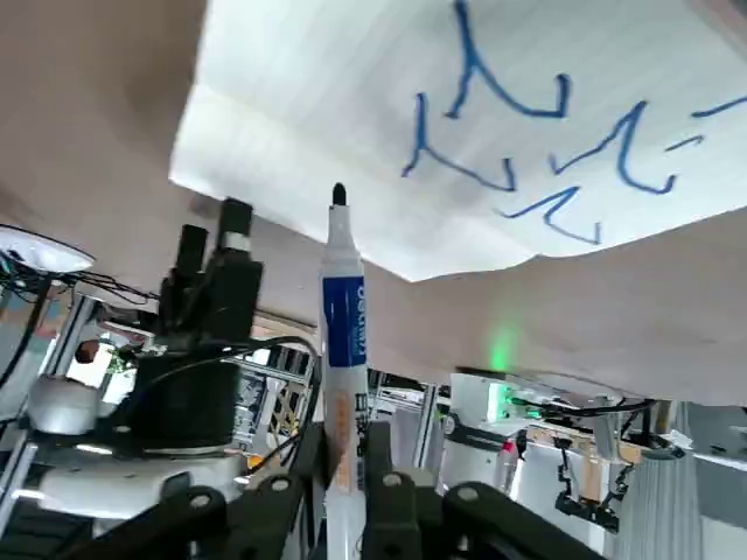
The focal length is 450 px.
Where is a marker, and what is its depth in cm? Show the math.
Position in the image: (343, 292)
Opposite edges: (324, 372), (367, 370)
Apparent size = sqrt((367 - 324)^2 + (372 - 370)^2) = 43 px
Physical size ≈ 1.3 cm
Distance = focal length * physical size / apparent size = 450 * 1.3 / 43 = 13.6 cm
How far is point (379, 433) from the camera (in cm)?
13.6
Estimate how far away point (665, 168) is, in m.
0.175
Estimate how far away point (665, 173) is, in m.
0.178
